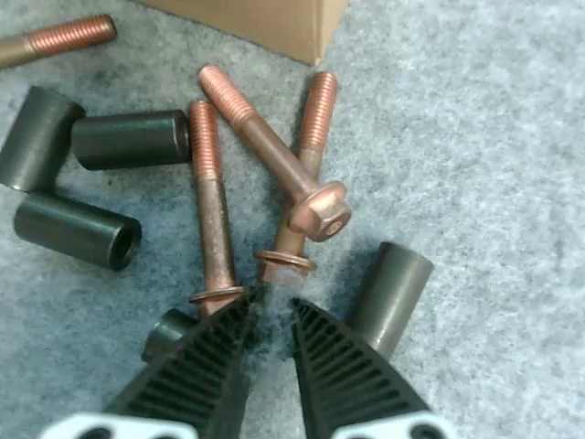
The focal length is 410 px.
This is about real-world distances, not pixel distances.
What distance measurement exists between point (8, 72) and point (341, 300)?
0.149 m

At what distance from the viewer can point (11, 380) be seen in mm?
137

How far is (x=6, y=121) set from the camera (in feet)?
0.495

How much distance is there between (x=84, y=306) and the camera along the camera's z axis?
14.0 centimetres

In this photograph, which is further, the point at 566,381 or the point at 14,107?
the point at 14,107

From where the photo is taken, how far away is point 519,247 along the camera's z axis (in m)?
0.137

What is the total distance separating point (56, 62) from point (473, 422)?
191 millimetres

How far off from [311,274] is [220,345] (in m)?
0.042

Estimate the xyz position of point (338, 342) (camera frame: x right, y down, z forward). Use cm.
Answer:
(0.9, 3.0, 10.1)

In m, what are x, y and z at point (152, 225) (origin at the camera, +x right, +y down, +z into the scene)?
(-0.052, 0.002, 0.143)

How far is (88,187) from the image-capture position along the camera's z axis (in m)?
0.146

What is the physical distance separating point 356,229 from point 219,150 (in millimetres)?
55

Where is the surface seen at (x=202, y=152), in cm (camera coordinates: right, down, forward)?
(-3.3, -2.2, 13.5)

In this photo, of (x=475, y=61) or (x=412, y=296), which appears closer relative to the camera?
(x=412, y=296)

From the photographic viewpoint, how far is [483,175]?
0.461 ft

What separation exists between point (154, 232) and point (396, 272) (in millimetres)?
82

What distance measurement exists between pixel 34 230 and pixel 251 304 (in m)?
0.075

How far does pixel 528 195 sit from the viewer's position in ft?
0.456

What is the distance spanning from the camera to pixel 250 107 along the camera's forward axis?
137 mm

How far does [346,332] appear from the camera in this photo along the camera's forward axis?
10.3cm
